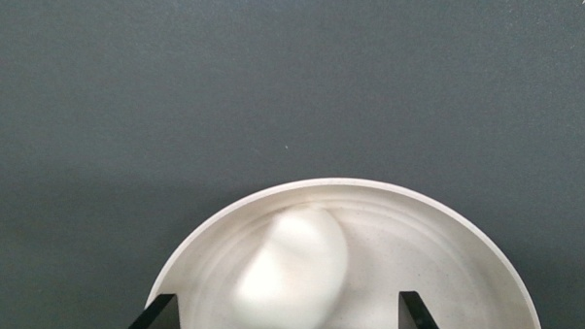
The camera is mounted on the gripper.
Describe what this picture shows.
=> A blurry, pale rounded object sits in a shallow round dish on a dark grey surface, with the dark tips of a gripper at the bottom edge.
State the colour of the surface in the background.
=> The surface is dark grey.
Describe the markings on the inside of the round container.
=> Faint concentric rings
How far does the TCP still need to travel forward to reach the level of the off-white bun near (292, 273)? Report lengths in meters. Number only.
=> 0.027
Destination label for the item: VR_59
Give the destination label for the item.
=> VR_59
